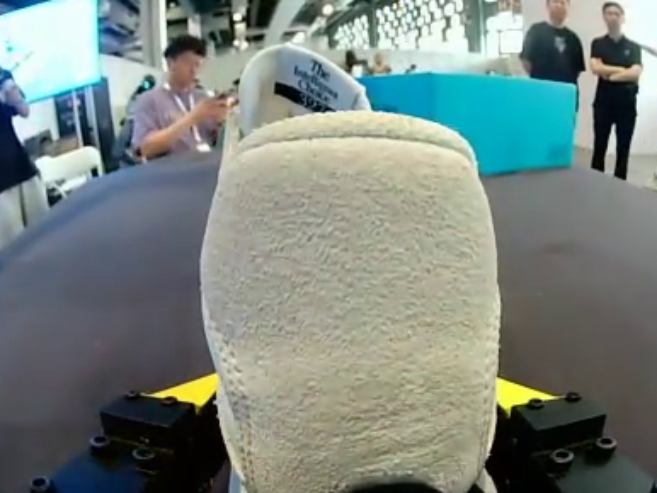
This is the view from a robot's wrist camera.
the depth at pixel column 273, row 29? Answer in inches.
243.9in.
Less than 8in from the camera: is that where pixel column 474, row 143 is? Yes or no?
No.
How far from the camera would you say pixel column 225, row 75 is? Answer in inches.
234.5in.
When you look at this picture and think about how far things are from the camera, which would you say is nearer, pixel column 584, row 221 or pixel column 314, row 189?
Pixel column 314, row 189.
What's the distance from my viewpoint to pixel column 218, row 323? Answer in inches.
2.5in.
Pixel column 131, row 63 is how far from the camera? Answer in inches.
174.6in.
